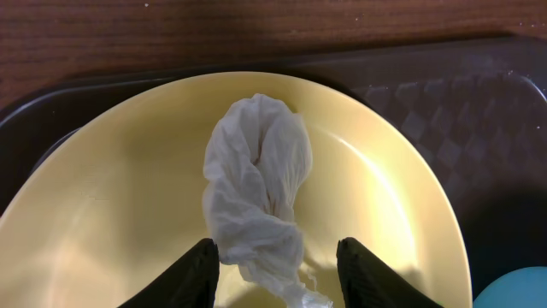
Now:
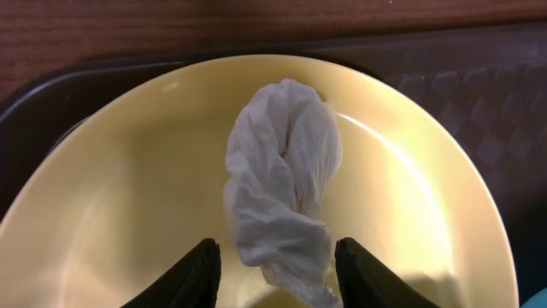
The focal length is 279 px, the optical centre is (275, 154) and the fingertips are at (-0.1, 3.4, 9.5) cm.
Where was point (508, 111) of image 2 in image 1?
[464, 118]
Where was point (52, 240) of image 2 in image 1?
[49, 230]
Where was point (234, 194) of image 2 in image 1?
[211, 199]
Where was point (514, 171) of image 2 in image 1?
[471, 172]
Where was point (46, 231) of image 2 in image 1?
[43, 222]
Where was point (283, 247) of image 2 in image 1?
[257, 246]
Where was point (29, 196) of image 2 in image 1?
[29, 192]
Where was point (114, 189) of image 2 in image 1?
[110, 188]
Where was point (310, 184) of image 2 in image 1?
[281, 188]
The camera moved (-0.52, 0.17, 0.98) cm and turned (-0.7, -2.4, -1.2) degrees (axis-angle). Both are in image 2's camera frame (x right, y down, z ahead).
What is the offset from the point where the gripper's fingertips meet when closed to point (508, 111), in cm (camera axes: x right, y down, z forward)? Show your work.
Match in image 1: (464, 118)
Lens distortion: small
Corrected for the turn = (464, 118) rotated by (0.7, 2.4, 1.2) degrees = (483, 118)
Parallax in x = 483 − 508 = -25 px
Pixels from centre = 483 − 275 = 208 px
Depth = (focal length × move right − pixels from centre × move ahead) ÷ parallax = (279 × (-0.52) − 208 × 0.98) ÷ (-25) = (-145.08 − 203.84) ÷ (-25) = -348.92 ÷ (-25) = 14.0 cm
Right of the camera = (x − centre x) × depth ÷ focal length = (508 − 275) × 14.0 ÷ 279 = 11.7 cm
Down from the camera = (y − centre y) × depth ÷ focal length = (111 − 154) × 14.0 ÷ 279 = -2.2 cm
From the fingertips = (right, down, depth) − fingertips = (11.7, -2.2, 14.0) − (-0.1, 3.4, 9.5) = (11.8, -5.6, 4.5) cm
Between the fingers? no
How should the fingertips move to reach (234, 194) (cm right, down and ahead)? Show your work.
Match in image 1: (211, 199)
Lens distortion: small
Corrected for the turn = (211, 199) rotated by (0.7, 2.4, 1.2) degrees = (222, 194)
Parallax in x = 222 − 234 = -12 px
Pixels from centre = 222 − 275 = -53 px
Depth = (focal length × move right − pixels from centre × move ahead) ÷ parallax = (279 × (-0.52) − (-53) × 0.98) ÷ (-12) = (-145.08 − (-51.94)) ÷ (-12) = -93.14 ÷ (-12) = 7.8 cm
Right of the camera = (x − centre x) × depth ÷ focal length = (234 − 275) × 7.8 ÷ 279 = -1.1 cm
Down from the camera = (y − centre y) × depth ÷ focal length = (194 − 154) × 7.8 ÷ 279 = 1.1 cm
From the fingertips = (right, down, depth) − fingertips = (-1.1, 1.1, 7.8) − (-0.1, 3.4, 9.5) = (-1.0, -2.3, -1.7) cm
Between the fingers? no
